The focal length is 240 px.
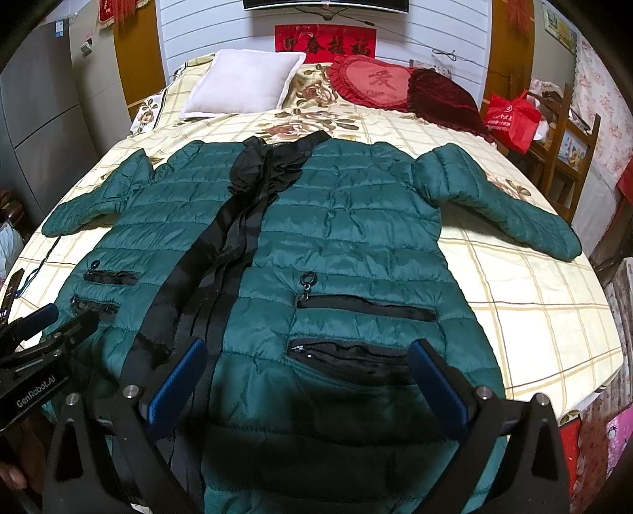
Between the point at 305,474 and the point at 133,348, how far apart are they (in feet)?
0.464

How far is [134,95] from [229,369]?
5.414 ft

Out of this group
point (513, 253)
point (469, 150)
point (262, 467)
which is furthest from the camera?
point (469, 150)

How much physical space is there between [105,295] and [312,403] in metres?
0.220

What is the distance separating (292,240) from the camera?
22.9cm

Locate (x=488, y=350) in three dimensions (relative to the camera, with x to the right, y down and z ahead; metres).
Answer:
(0.135, 0.060, 0.136)

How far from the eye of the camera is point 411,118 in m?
0.773

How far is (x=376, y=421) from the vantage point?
124mm

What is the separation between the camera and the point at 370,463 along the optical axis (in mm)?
108

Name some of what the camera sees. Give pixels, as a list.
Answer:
- red bag (512,119)

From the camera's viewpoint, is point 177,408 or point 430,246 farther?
point 430,246

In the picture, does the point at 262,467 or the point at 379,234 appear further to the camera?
the point at 379,234

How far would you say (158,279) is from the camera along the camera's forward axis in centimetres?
18.5

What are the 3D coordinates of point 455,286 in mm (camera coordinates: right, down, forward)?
(138, 15, 195)

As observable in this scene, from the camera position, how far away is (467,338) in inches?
5.80

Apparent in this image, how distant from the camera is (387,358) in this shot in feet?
0.482

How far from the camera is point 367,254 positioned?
8.63 inches

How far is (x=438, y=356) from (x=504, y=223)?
287 millimetres
